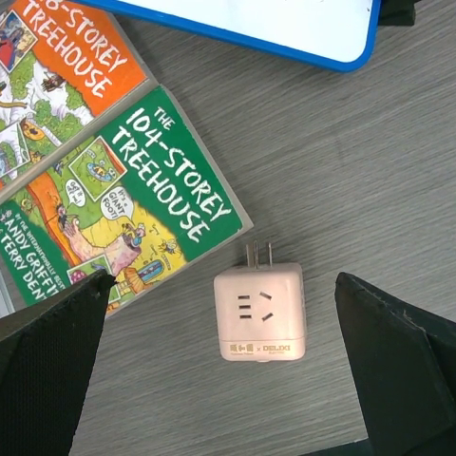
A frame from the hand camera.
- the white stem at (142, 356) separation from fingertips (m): no white stem in this image
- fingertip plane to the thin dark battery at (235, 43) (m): not in frame
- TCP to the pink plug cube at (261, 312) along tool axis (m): 0.031
